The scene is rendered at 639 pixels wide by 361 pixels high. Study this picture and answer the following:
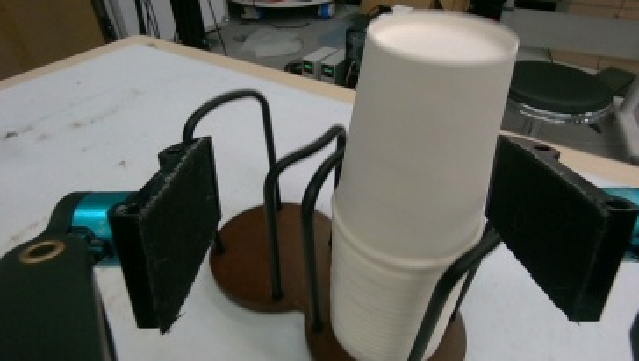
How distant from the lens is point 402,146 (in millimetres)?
142

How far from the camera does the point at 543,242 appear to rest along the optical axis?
86 mm

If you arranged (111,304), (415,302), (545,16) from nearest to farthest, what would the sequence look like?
1. (415,302)
2. (111,304)
3. (545,16)

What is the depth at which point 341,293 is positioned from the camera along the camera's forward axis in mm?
211

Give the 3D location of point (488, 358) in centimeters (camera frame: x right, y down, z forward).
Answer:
(11.2, 11.8, 24.9)

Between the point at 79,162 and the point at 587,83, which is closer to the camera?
the point at 79,162

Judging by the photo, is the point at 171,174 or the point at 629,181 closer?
the point at 171,174

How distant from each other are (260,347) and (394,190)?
164 mm

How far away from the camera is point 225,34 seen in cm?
264.4

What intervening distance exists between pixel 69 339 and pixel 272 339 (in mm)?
228

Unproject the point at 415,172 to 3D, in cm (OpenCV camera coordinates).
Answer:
(3.6, -0.3, 14.5)

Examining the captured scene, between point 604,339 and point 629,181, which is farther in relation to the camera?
point 629,181

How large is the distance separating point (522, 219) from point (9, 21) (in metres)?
2.065

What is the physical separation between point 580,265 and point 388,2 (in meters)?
2.766

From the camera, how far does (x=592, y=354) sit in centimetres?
25.0

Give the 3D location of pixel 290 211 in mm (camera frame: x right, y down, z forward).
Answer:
(-26, 27, 339)

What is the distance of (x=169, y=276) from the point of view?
81 mm

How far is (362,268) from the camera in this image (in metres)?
0.183

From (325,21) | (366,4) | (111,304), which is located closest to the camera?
(111,304)

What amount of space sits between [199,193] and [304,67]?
76.26 inches

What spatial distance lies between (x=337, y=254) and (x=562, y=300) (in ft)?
0.409

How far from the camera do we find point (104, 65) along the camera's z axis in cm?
62.0

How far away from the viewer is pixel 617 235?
6.8cm
